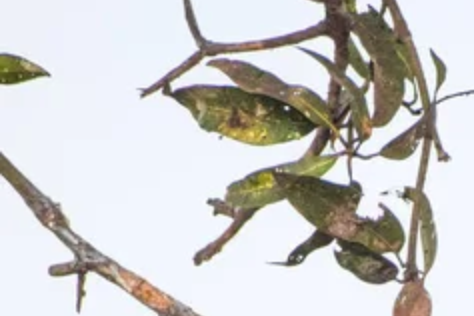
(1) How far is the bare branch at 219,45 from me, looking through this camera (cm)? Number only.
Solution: 191.9
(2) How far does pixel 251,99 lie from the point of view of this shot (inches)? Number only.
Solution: 76.8
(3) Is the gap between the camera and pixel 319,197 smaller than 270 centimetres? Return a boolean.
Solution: true
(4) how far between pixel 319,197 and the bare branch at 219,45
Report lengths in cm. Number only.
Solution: 13.5
